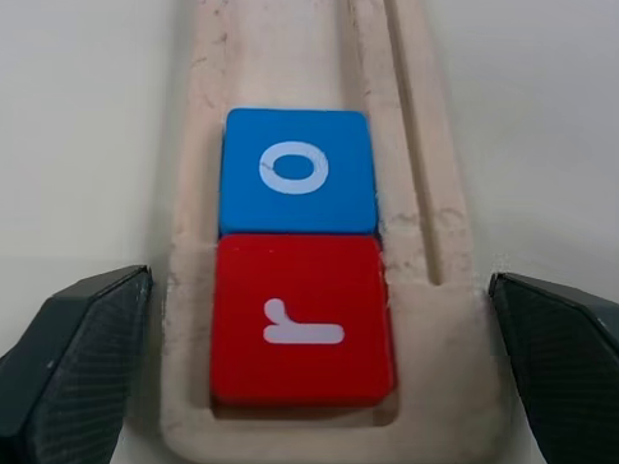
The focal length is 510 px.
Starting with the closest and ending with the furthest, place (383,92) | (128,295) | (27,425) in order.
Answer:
(27,425) < (128,295) < (383,92)

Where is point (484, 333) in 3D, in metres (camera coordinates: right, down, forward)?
(0.032, 0.019, 0.093)

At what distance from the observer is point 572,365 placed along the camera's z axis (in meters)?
0.075

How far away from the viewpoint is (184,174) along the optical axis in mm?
108

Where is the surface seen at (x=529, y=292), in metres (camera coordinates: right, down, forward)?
(0.037, 0.010, 0.086)

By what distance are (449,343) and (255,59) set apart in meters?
0.086

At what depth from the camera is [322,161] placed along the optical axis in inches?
4.13

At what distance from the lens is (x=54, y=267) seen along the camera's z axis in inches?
4.10

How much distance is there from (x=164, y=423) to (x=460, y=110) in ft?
0.348

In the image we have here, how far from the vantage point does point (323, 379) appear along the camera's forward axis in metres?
0.082

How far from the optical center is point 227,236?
0.094 meters

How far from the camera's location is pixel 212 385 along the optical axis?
80 millimetres

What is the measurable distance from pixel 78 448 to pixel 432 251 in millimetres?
74

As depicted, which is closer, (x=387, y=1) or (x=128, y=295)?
(x=128, y=295)

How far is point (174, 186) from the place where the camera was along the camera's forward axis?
11.7 cm

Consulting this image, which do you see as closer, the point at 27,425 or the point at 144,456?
the point at 27,425

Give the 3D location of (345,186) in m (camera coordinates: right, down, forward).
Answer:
(0.007, -0.009, 0.102)

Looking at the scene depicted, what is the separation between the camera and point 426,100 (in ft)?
0.408

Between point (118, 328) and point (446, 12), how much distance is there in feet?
0.440

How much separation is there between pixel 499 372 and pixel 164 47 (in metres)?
0.116

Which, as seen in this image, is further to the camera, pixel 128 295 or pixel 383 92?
pixel 383 92

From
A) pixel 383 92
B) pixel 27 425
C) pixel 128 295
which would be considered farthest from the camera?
pixel 383 92
